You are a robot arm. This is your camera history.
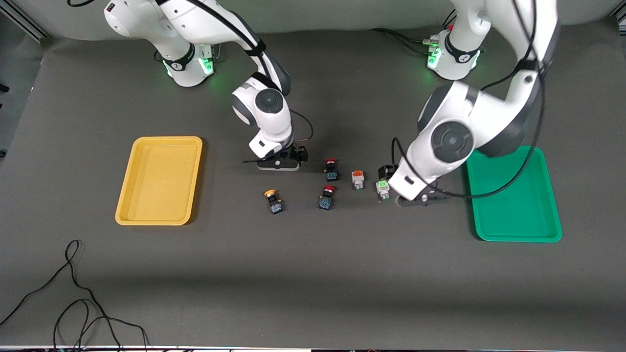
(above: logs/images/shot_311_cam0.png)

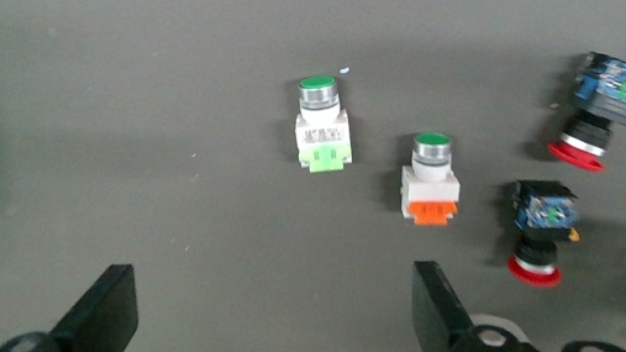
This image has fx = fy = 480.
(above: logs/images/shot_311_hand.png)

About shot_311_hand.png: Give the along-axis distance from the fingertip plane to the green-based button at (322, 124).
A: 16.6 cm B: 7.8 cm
A
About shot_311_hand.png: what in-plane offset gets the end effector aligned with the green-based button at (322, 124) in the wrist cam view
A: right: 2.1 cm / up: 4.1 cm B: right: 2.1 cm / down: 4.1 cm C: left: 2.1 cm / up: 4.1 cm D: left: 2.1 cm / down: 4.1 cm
A
